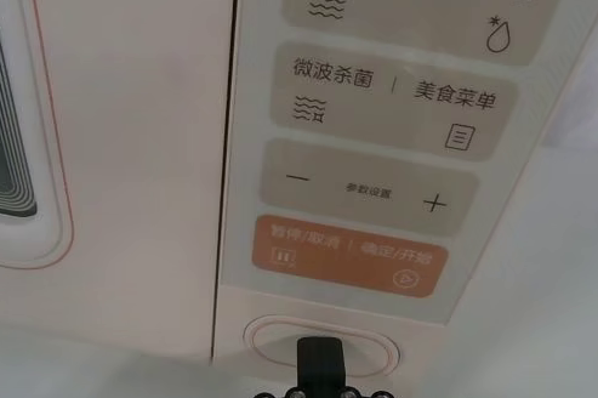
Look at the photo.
1. How much does the orange button near (347, 252) measure along its longest side in centimeters? Reply in plain English.
Lengthwise, the orange button near (347, 252) comes in at around 5.8 cm.
2. Please compare the wide cream button near (273, 339) and the orange button near (347, 252) and say which is nearer to the camera. Reply in plain English.
Looking at the wide cream button near (273, 339) and the orange button near (347, 252), the camera sits closer to the orange button.
